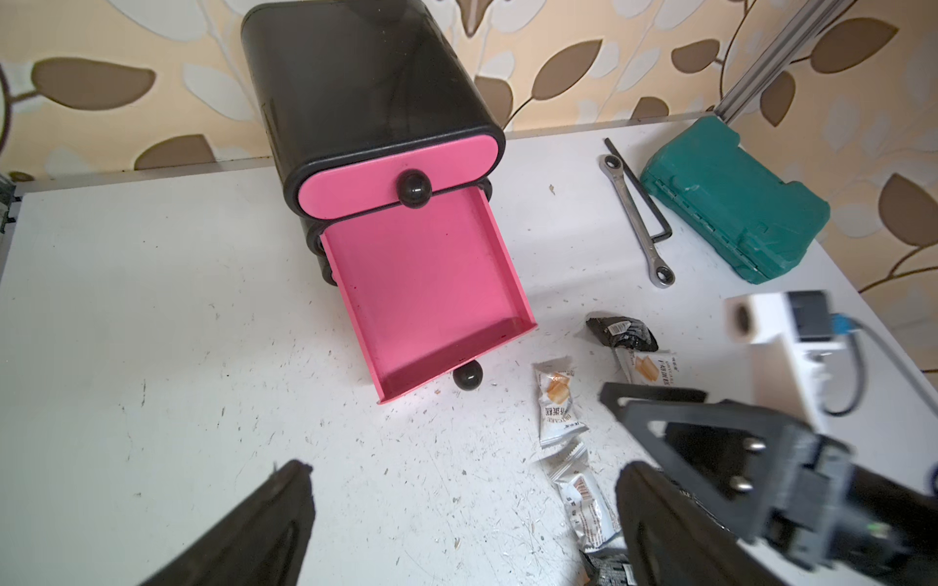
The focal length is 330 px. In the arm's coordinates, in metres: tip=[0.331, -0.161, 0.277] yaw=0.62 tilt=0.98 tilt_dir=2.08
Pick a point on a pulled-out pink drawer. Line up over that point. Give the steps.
Pulled-out pink drawer: at (425, 275)
Spot straight below the gripper: (425, 479)
Gap right in the image ~ -0.012 m
Gap up in the image ~ 0.181 m
Image right, in the arm's axes = (cos(yaw), sin(yaw)) = (cos(0.62), sin(0.62)) = (0.814, 0.581)
Image up, in the arm's axes = (-sin(yaw), cos(yaw)) = (-0.581, 0.814)
Move = gap right * image right + gap up * image up = -0.012 * (0.814, 0.581) + 0.181 * (-0.581, 0.814) = (-0.115, 0.140) m
Goal = tip + move = (0.331, -0.161) + (-0.115, 0.140) = (0.216, -0.021) m
Length of the move = sqrt((-0.115)**2 + 0.140**2) = 0.181 m
Lined up already (within 0.02 m)? 0.181 >= 0.02, so no
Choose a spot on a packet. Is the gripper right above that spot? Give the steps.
Packet: at (594, 521)
Spot straight below the gripper: (425, 479)
Gap right in the image ~ 0.164 m
Gap up in the image ~ -0.035 m
Image right, in the arm's axes = (cos(yaw), sin(yaw)) = (cos(0.62), sin(0.62)) = (0.814, 0.581)
Image up, in the arm's axes = (-sin(yaw), cos(yaw)) = (-0.581, 0.814)
Move = gap right * image right + gap up * image up = 0.164 * (0.814, 0.581) + (-0.035) * (-0.581, 0.814) = (0.154, 0.067) m
Goal = tip + move = (0.331, -0.161) + (0.154, 0.067) = (0.485, -0.094) m
Length of the move = sqrt(0.154**2 + 0.067**2) = 0.168 m
Lined up (within 0.02 m)? 0.168 >= 0.02, so no
